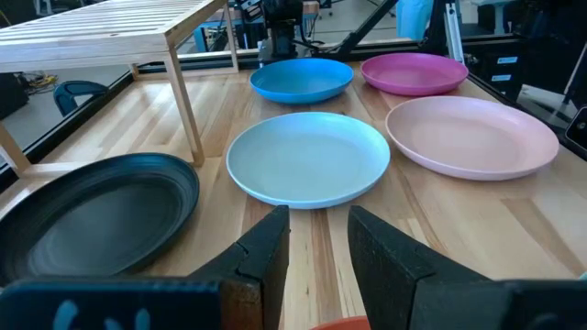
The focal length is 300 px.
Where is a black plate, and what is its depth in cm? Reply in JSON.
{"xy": [93, 225], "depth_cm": 31.1}
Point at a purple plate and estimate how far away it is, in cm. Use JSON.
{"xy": [406, 73], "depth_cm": 61.6}
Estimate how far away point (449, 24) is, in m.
0.637
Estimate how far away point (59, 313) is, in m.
0.036
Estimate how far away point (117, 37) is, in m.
0.299
